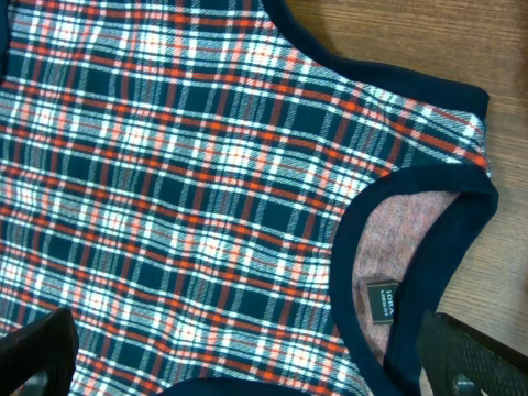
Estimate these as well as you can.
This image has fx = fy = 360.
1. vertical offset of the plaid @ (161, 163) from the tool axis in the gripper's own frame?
Down by 2.3 cm
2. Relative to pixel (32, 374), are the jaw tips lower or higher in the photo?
Higher
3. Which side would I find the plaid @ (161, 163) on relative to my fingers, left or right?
Left
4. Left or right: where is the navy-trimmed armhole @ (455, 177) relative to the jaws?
Right
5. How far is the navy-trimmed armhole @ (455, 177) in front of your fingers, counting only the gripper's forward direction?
13.5 cm
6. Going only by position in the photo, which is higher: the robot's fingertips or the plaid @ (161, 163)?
The plaid @ (161, 163)
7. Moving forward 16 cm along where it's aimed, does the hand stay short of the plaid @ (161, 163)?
Yes
